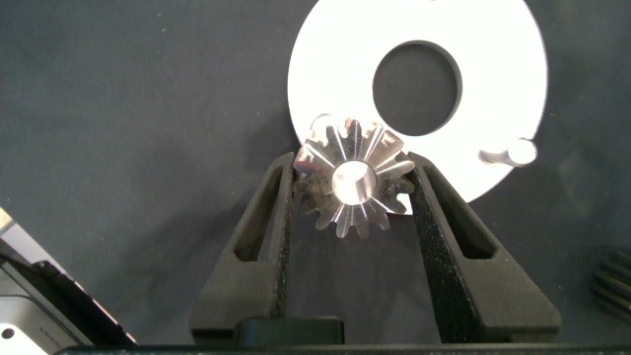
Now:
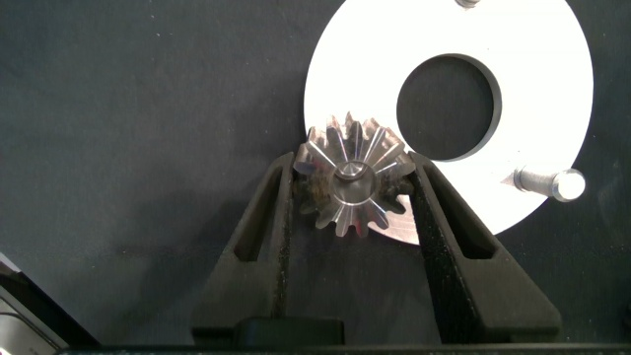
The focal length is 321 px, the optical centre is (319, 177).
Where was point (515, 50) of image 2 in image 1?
[474, 37]
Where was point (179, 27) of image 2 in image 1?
[182, 23]
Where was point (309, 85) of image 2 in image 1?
[293, 70]
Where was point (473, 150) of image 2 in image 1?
[441, 125]
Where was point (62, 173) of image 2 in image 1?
[77, 153]
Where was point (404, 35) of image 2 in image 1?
[376, 25]
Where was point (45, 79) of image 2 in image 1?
[66, 70]
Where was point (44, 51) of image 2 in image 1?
[66, 46]
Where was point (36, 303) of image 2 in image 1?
[47, 288]
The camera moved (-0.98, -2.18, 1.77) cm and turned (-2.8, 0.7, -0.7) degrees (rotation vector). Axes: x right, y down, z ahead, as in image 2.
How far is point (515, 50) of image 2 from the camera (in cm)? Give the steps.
In image 1: (474, 37)
Lens distortion: small
Without the rotation = (474, 37) rotated by (2.8, -0.7, 0.7) degrees = (474, 21)
Parallax in x = 474 - 515 = -41 px
Pixels from centre = 474 - 319 = 155 px
Depth = (focal length * move right - pixels from centre * move ahead) / parallax = (321 * (-0.98) - 155 * 1.77) / (-41) = (-314.58 - 274.35) / (-41) = -588.93 / (-41) = 14.4 cm
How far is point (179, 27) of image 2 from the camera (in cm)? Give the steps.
In image 1: (182, 23)
Lens distortion: small
Without the rotation = (182, 23) rotated by (2.8, -0.7, 0.7) degrees = (176, 1)
Parallax in y = 1 - 27 = -26 px
Pixels from centre = 1 - 177 = -176 px
Depth = (focal length * move down - pixels from centre * move ahead) / parallax = (321 * (-2.18) - (-176) * 1.77) / (-26) = (-699.78 - (-311.52)) / (-26) = -388.26 / (-26) = 14.9 cm
